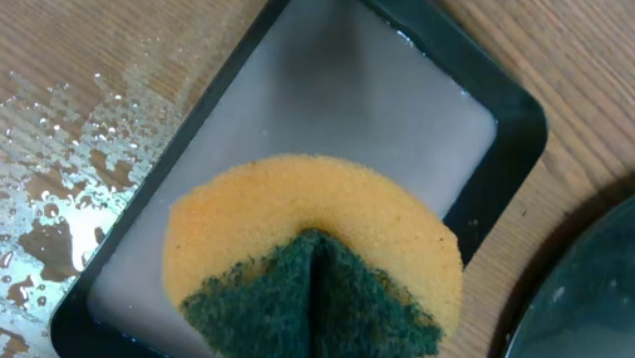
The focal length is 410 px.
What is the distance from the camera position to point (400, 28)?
0.26 metres

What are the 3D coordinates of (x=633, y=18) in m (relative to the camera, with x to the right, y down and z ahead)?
(0.238, -0.122, 0.313)

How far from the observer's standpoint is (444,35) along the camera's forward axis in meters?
0.25

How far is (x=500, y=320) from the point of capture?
0.32m

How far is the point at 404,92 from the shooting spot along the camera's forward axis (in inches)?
10.66

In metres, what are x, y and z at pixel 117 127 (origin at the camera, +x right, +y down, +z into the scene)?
(-0.117, -0.030, 0.232)

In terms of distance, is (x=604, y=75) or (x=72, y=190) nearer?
(x=72, y=190)

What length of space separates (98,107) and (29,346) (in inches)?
5.89

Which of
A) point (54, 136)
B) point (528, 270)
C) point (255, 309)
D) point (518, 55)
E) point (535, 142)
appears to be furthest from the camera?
point (528, 270)

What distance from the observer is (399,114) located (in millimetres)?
272

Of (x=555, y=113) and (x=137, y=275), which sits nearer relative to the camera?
(x=137, y=275)

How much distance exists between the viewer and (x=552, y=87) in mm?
304

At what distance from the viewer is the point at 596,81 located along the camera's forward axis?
31.3 cm

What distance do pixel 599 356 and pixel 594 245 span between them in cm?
9.9

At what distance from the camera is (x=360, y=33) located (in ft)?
0.84

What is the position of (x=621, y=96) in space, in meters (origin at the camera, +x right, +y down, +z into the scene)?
(0.235, -0.064, 0.321)

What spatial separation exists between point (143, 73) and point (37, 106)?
6.1 centimetres

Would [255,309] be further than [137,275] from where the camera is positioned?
No

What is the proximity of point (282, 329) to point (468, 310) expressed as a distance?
11.09 inches

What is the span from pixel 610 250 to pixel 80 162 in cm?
38.6

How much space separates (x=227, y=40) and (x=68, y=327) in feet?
0.61

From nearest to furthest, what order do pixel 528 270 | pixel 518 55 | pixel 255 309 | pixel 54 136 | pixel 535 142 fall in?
1. pixel 255 309
2. pixel 54 136
3. pixel 535 142
4. pixel 518 55
5. pixel 528 270

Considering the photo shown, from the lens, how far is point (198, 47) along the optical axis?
0.779ft
